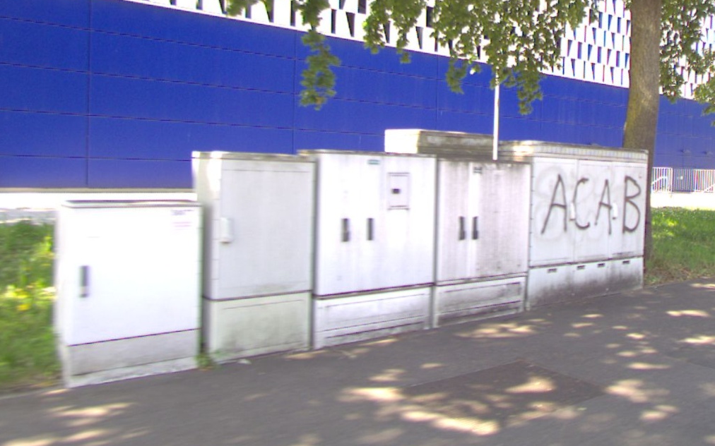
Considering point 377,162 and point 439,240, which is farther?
point 439,240

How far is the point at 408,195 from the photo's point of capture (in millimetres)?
5839

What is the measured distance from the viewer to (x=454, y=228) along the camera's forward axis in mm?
6111

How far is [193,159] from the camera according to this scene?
66.3 ft

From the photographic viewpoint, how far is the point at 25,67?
58.4 ft

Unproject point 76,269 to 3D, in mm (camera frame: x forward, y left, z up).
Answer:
(4500, 1644, -257)

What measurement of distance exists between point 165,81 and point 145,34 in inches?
49.5

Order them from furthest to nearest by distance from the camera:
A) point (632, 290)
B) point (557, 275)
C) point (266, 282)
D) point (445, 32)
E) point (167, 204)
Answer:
point (445, 32) > point (632, 290) > point (557, 275) > point (266, 282) > point (167, 204)

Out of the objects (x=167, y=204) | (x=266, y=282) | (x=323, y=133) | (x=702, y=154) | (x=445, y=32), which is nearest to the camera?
(x=167, y=204)

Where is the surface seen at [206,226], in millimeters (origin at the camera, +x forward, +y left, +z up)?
(5087, 1025, -18)

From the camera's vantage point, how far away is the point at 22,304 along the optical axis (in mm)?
4584

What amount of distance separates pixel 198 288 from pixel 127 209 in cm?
67

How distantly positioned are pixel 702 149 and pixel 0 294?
120 ft

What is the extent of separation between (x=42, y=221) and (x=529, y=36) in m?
8.73

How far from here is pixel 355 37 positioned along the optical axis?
22.5 meters

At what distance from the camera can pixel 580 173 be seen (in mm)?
7082

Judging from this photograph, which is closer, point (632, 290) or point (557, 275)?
point (557, 275)

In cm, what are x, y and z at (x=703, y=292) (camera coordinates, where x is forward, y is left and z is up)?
(768, -399, -79)

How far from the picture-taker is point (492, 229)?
6.36 metres

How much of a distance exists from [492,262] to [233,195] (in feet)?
8.42

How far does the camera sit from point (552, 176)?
6832 mm

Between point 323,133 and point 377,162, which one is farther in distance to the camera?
point 323,133

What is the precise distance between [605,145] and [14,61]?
15.1 metres
